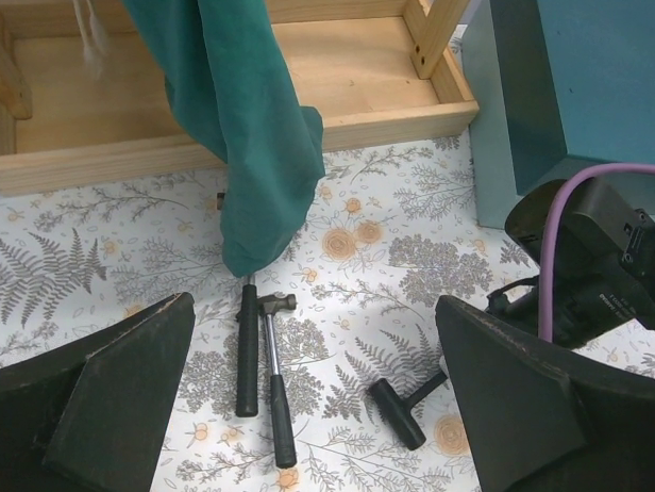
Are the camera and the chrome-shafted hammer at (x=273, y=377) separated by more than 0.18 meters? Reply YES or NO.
YES
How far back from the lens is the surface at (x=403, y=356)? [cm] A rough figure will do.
The camera is 45 centimeters from the surface at (x=403, y=356).
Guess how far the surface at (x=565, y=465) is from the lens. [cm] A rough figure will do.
The surface at (x=565, y=465) sits about 7 centimeters away.
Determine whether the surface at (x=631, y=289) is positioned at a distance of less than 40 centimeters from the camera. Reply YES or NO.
YES
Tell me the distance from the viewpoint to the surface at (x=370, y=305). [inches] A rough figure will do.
The depth is 18 inches.
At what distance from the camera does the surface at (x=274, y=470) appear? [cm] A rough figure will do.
Depth: 39 centimeters.
